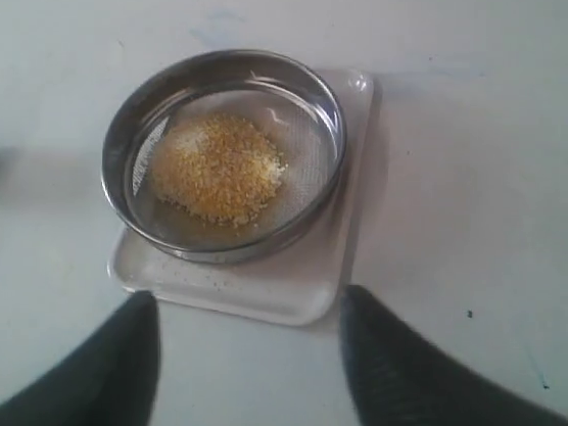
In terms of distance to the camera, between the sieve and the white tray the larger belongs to the sieve.
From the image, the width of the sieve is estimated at 19.8 cm.
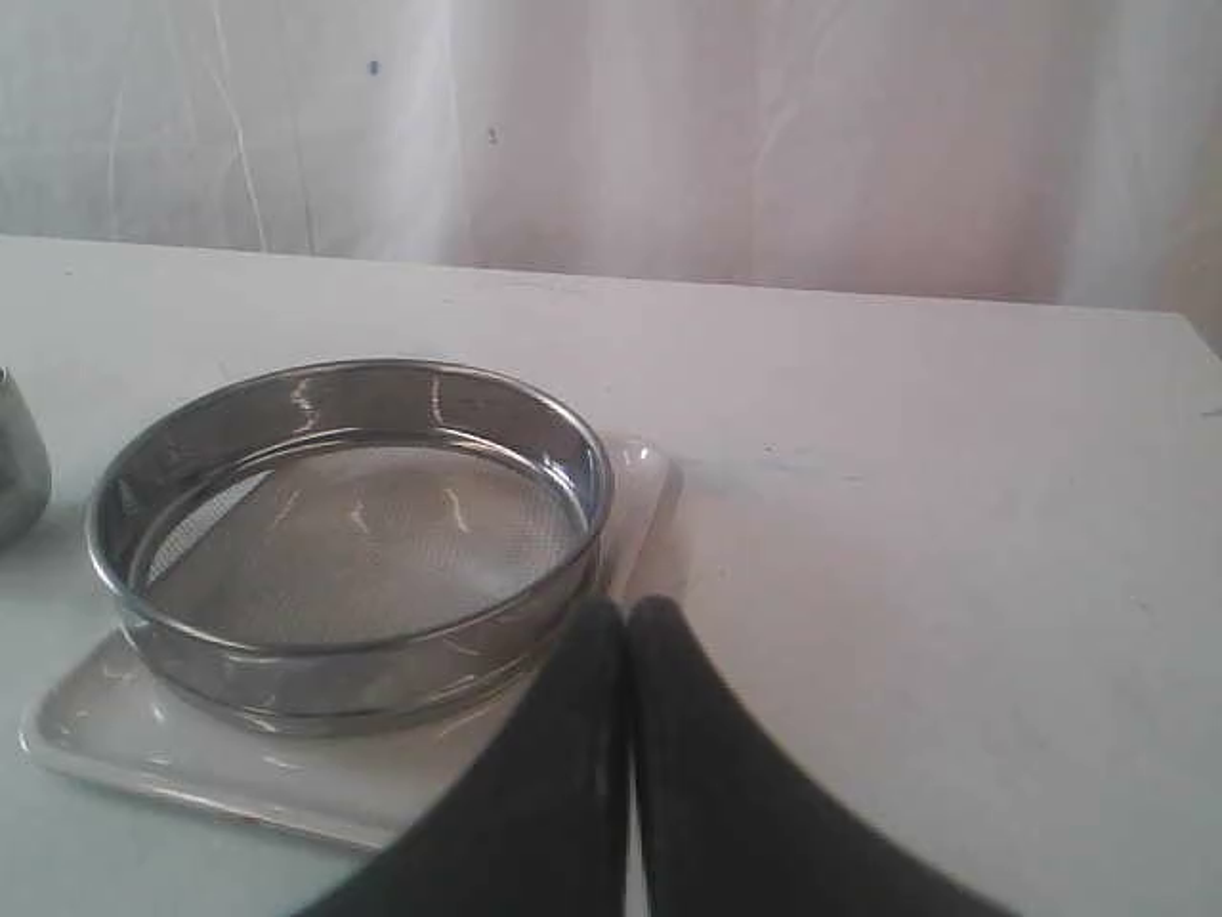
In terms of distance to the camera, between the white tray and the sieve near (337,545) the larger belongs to the sieve.
